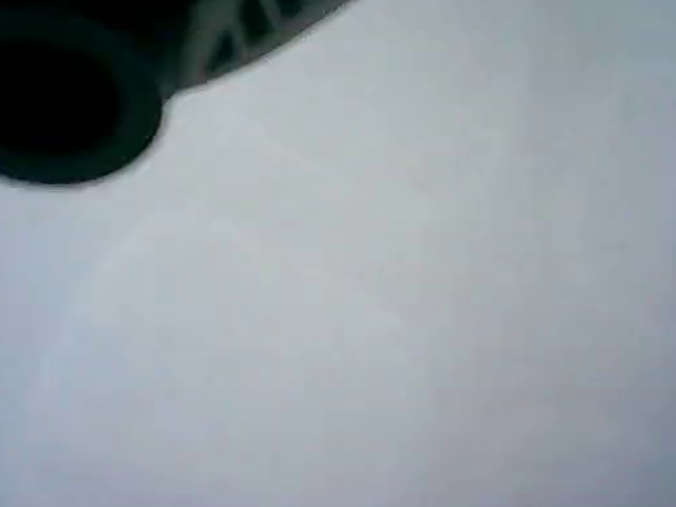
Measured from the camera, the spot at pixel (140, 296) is 9 in away.
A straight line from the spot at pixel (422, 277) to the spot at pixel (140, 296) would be 4 in long.
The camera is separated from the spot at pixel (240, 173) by 9 in.
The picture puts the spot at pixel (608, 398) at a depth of 9 in.
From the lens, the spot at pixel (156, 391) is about 9 in away.
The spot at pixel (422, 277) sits 9 in from the camera.
